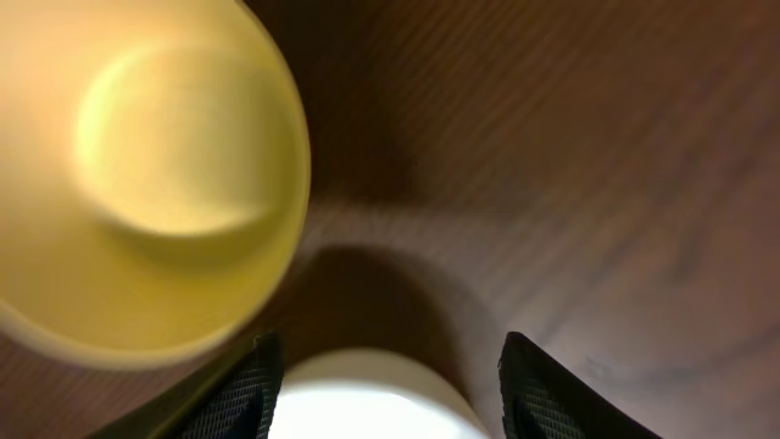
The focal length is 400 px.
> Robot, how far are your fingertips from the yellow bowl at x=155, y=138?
About 125 millimetres.
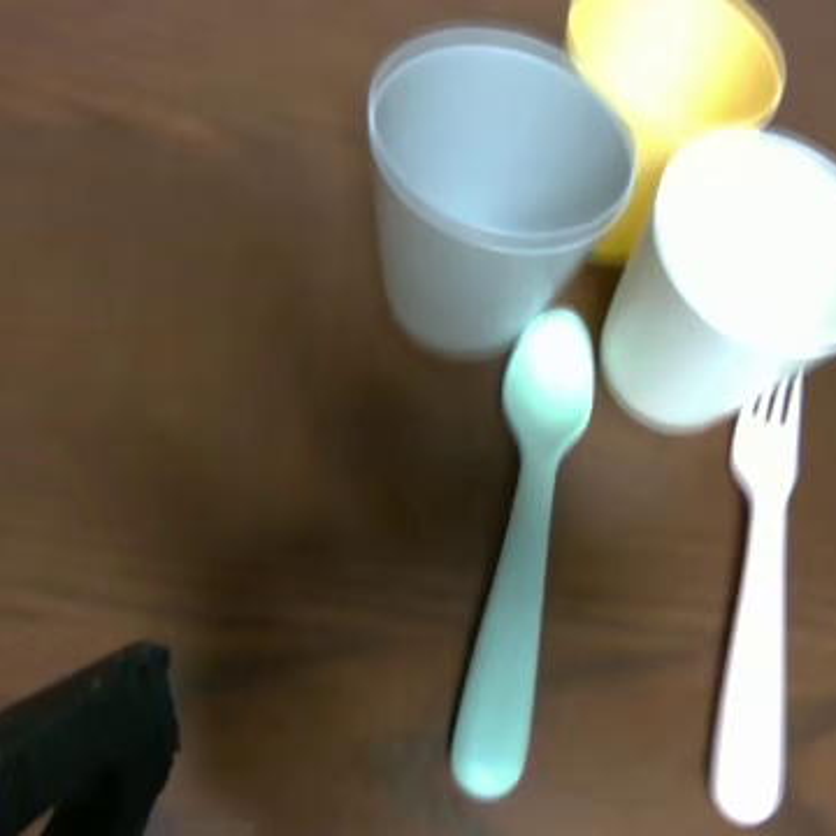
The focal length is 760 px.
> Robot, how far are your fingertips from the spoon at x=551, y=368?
About 185 millimetres.
